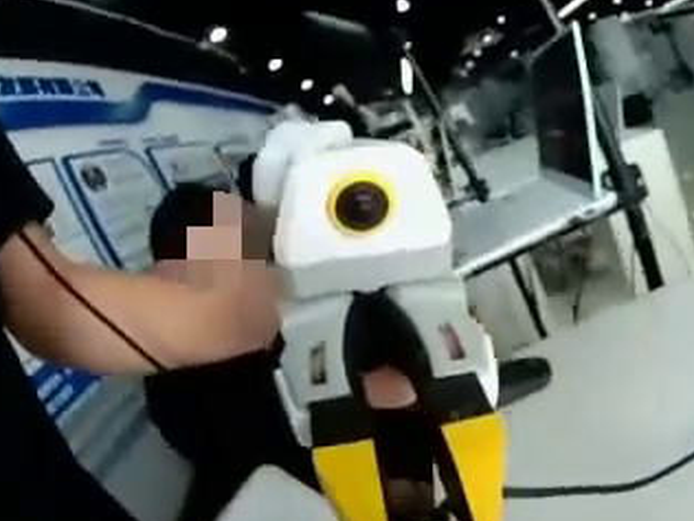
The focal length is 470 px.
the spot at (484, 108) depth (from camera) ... 4.46 m
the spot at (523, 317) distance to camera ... 1.79 m
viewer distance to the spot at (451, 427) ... 0.14 m
